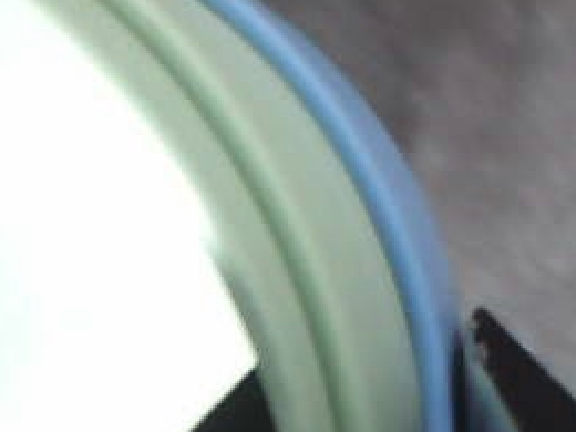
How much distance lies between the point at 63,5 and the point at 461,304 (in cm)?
10.9

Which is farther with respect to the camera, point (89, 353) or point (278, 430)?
point (89, 353)

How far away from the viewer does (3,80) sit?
0.488ft

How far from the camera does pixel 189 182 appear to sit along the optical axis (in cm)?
9.1

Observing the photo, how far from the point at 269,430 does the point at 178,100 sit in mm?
34

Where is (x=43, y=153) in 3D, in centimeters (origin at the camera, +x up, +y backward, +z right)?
(0.9, -15.4, -3.6)

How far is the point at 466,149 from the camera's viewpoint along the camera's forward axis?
0.592 feet

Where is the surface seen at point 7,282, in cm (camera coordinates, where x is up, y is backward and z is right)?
(-1.0, -16.4, -4.4)

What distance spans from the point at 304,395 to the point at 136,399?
75 millimetres

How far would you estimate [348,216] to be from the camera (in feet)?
0.361

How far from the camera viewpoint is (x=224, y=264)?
0.298 feet

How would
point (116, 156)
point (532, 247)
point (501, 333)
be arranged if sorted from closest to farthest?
point (501, 333) → point (116, 156) → point (532, 247)

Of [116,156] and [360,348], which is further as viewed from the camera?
[116,156]

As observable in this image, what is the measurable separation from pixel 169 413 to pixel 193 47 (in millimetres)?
76

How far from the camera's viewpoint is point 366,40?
18.7 cm

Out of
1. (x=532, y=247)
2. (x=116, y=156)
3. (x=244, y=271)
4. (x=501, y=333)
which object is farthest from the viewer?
(x=532, y=247)

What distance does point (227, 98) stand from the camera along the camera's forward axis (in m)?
0.100

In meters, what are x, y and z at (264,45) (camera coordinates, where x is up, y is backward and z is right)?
(0.021, -0.121, -0.003)

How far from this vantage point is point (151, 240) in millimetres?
154

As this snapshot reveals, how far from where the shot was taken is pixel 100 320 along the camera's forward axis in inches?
6.34

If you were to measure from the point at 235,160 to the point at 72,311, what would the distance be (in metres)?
0.072

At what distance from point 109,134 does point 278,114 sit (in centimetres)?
4.9

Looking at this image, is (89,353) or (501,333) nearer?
(501,333)
